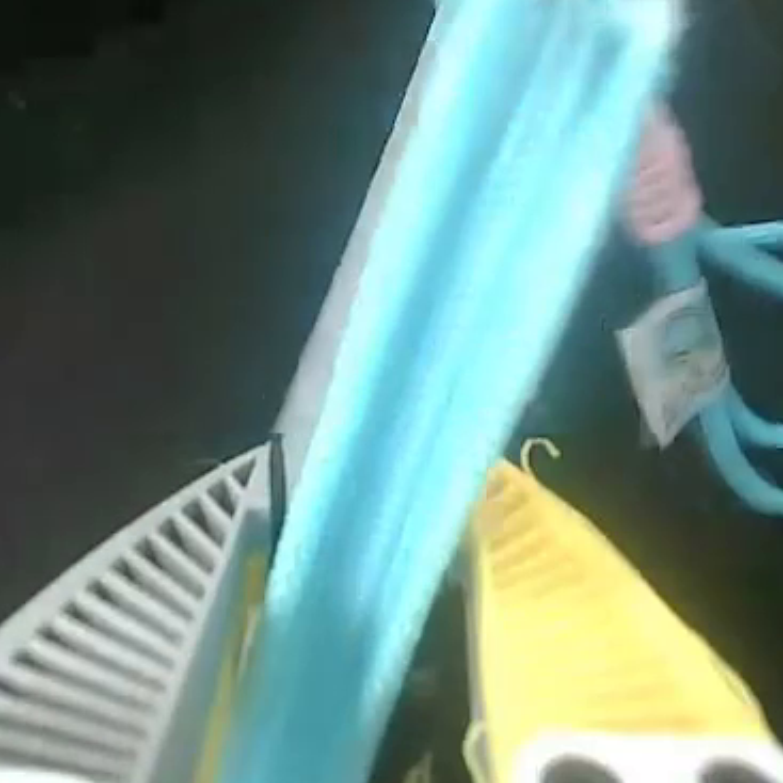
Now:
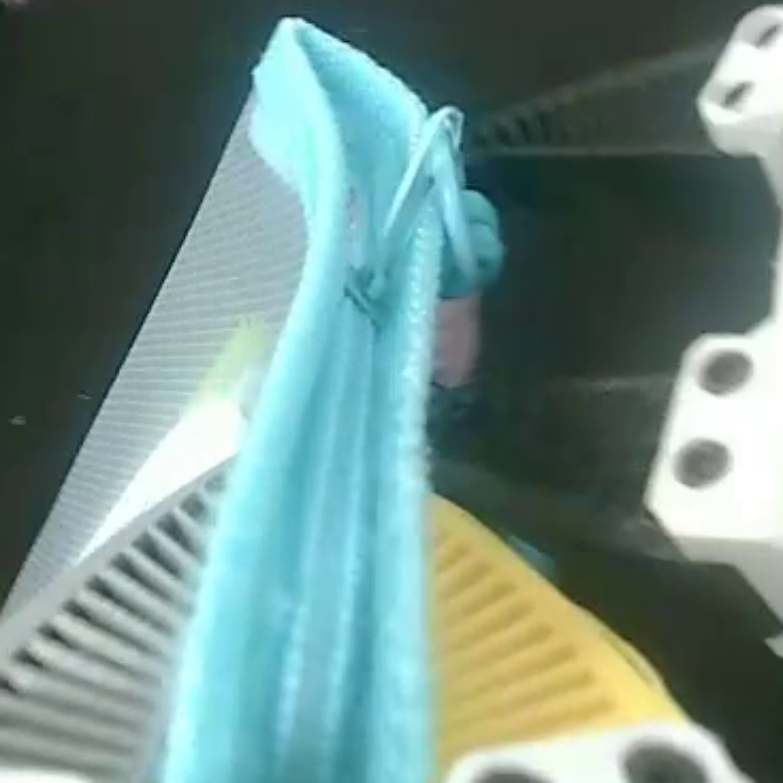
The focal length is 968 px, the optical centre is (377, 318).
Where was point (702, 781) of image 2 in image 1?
on the gripper
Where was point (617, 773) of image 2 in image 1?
on the gripper
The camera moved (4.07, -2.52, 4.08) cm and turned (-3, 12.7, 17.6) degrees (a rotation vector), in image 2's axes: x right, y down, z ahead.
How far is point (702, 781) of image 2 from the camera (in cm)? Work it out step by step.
Same point in image 1: it moves with the camera, so can't triangulate
Depth ~ 7.4 cm
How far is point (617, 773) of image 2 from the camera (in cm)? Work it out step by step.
Same point in image 1: it moves with the camera, so can't triangulate
Depth ~ 7.4 cm
